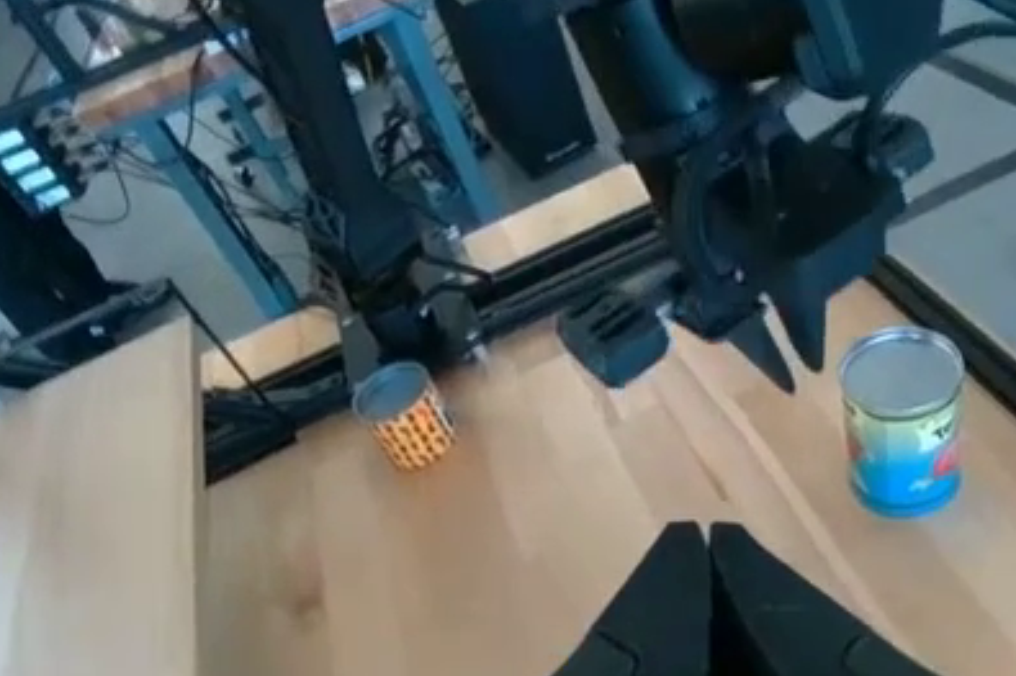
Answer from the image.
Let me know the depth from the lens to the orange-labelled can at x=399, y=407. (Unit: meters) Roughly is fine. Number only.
0.64
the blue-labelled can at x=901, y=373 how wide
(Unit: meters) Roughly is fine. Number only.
0.06
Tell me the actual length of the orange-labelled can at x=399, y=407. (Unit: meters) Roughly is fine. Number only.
0.08
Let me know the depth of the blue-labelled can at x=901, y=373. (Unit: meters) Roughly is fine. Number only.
0.47
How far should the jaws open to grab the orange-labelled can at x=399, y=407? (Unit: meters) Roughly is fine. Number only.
0.06
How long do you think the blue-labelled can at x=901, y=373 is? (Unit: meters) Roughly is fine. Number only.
0.11
